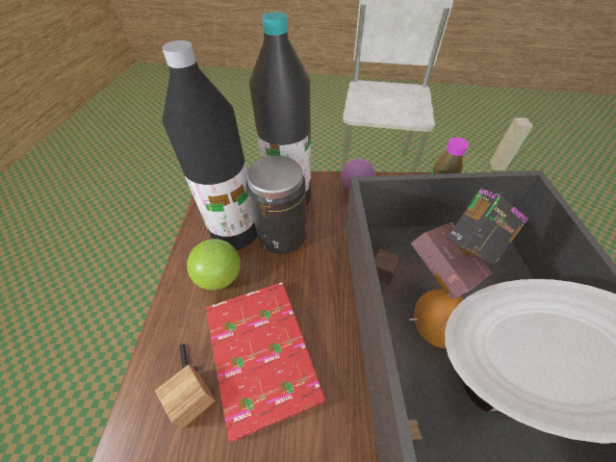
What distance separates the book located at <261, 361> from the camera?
15.9 inches.
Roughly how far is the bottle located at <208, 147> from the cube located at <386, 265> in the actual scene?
11.9 inches.
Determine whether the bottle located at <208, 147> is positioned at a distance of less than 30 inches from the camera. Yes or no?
Yes.
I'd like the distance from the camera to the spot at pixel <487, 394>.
11.2 inches.
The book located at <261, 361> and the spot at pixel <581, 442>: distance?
15.4 inches.
